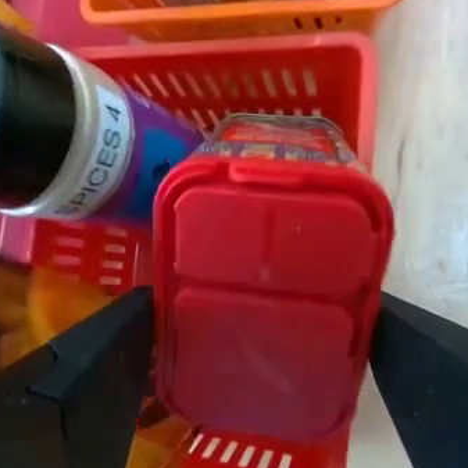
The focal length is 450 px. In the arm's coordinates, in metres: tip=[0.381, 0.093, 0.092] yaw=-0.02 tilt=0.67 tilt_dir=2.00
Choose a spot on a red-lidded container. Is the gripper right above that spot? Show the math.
Red-lidded container: at (271, 274)
Where the gripper would land: (259, 306)
Gap right in the image ~ 0.007 m
Gap up in the image ~ 0.005 m
Image right, in the arm's axes = (cos(yaw), sin(yaw)) = (cos(-0.02), sin(-0.02)) = (1.000, -0.020)
Image up, in the arm's axes = (-sin(yaw), cos(yaw)) = (0.020, 1.000)
Move = gap right * image right + gap up * image up = 0.007 * (1.000, -0.020) + 0.005 * (0.020, 1.000) = (0.007, 0.005) m
New position = tip + move = (0.381, 0.093) + (0.007, 0.005) = (0.388, 0.098) m
Length of the move = sqrt(0.007**2 + 0.005**2) = 0.009 m
Lined up (within 0.02 m)? 0.009 < 0.02, so yes
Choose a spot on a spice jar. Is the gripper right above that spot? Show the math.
Spice jar: at (14, 113)
Where the gripper would land: (259, 306)
Gap right in the image ~ -0.044 m
Gap up in the image ~ 0.039 m
Image right, in the arm's axes = (cos(yaw), sin(yaw)) = (cos(-0.02), sin(-0.02)) = (1.000, -0.020)
Image up, in the arm's axes = (-sin(yaw), cos(yaw)) = (0.020, 1.000)
Move = gap right * image right + gap up * image up = -0.044 * (1.000, -0.020) + 0.039 * (0.020, 1.000) = (-0.043, 0.040) m
New position = tip + move = (0.381, 0.093) + (-0.043, 0.040) = (0.338, 0.133) m
Length of the move = sqrt((-0.043)**2 + 0.040**2) = 0.059 m
Lined up (within 0.02 m)? 0.059 >= 0.02, so no
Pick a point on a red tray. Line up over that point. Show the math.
Red tray: at (327, 77)
Where the gripper would land: (259, 306)
Gap right in the image ~ 0.018 m
Gap up in the image ~ 0.073 m
Image right, in the arm's axes = (cos(yaw), sin(yaw)) = (cos(-0.02), sin(-0.02)) = (1.000, -0.020)
Image up, in the arm's axes = (-sin(yaw), cos(yaw)) = (0.020, 1.000)
Move = gap right * image right + gap up * image up = 0.018 * (1.000, -0.020) + 0.073 * (0.020, 1.000) = (0.019, 0.073) m
New position = tip + move = (0.381, 0.093) + (0.019, 0.073) = (0.400, 0.166) m
Length of the move = sqrt(0.019**2 + 0.073**2) = 0.075 m
Lined up already (within 0.02 m)? 0.075 >= 0.02, so no
